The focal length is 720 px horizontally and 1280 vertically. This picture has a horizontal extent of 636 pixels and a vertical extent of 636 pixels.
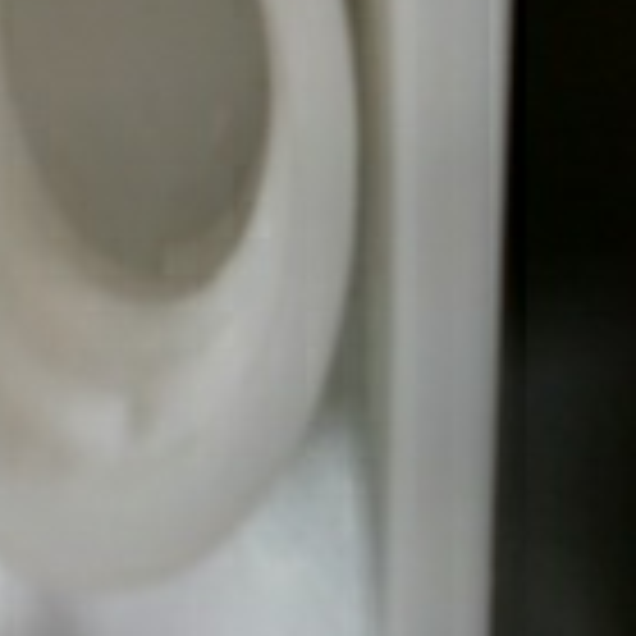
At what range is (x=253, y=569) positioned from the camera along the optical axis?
9.1cm

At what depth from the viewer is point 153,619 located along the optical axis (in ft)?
0.303

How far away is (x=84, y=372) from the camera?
0.271 ft

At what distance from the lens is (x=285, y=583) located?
0.302 feet
